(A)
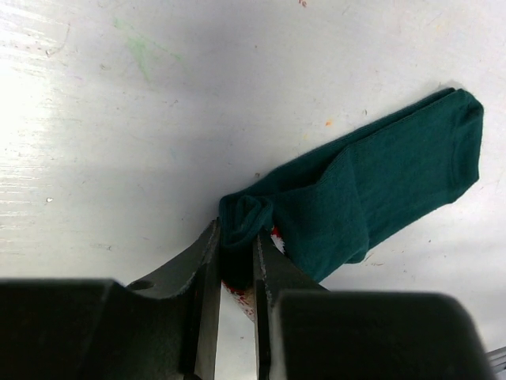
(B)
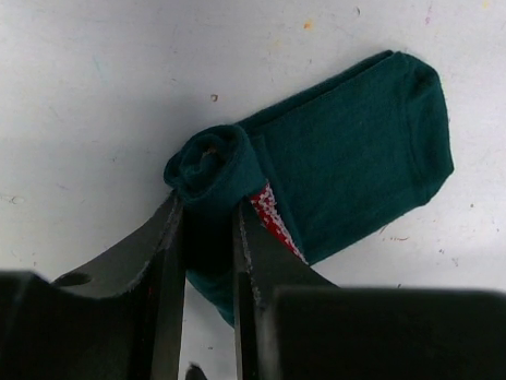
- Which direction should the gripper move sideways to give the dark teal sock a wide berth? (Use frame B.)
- left
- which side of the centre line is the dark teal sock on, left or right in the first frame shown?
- right
